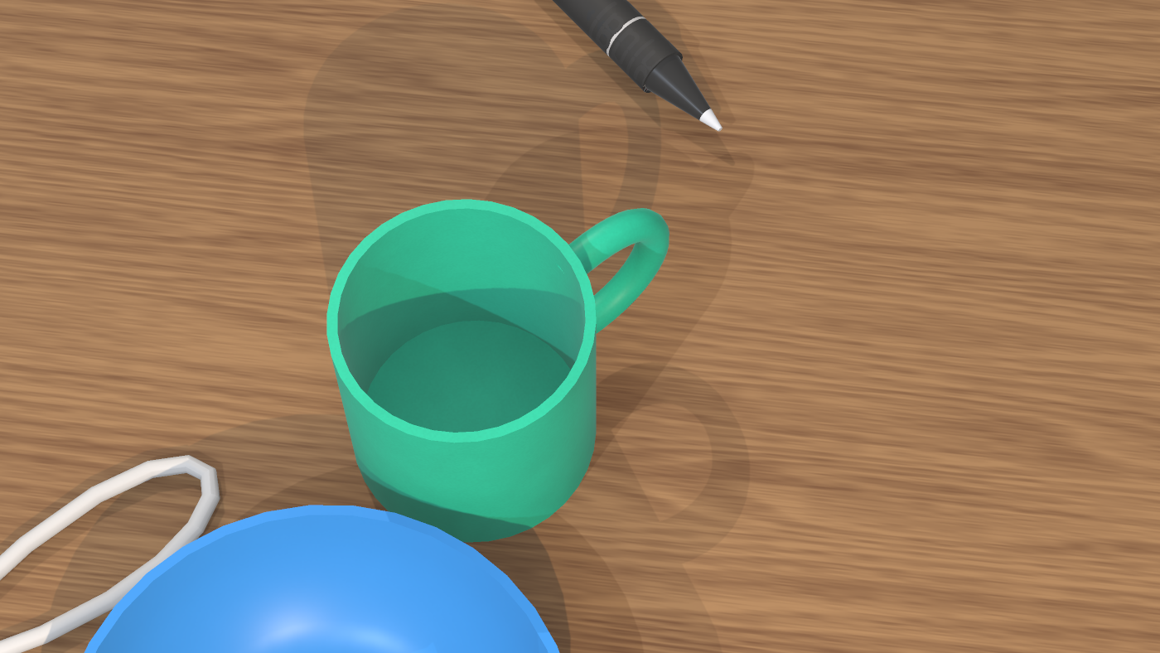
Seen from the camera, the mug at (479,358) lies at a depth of 74.6 centimeters.
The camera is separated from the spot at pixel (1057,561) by 72.0 centimeters.
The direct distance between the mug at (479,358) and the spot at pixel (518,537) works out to 5.9 centimeters.
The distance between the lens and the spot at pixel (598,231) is 69.1 centimeters.
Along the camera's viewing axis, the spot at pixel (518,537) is 72.5 centimeters out.
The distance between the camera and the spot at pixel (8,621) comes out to 71.5 centimeters.
